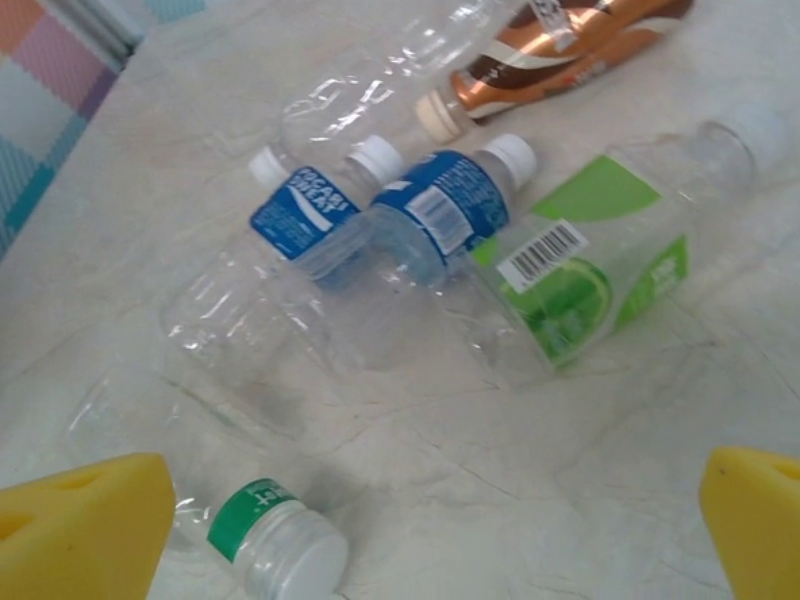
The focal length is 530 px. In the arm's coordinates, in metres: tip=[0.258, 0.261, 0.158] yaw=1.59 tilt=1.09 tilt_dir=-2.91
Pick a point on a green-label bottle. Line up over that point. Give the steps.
Green-label bottle: at (595, 269)
Where the gripper would land: (580, 560)
Gap right in the image ≈ 0.031 m
Gap up in the image ≈ 0.093 m
Image right, in the arm's axes = (cos(yaw), sin(yaw)) = (cos(1.59), sin(1.59)) = (-0.019, 1.000)
Image up, in the arm's axes = (-sin(yaw), cos(yaw)) = (-1.000, -0.019)
Move = gap right * image right + gap up * image up = 0.031 * (-0.019, 1.000) + 0.093 * (-1.000, -0.019) = (-0.094, 0.029) m
Target = tip + move = (0.258, 0.261) + (-0.094, 0.029) = (0.164, 0.290) m
Length of the move = sqrt((-0.094)^2 + 0.029^2) = 0.098 m
Already lined up (within 0.02 m)? 0.098 >= 0.02, so no
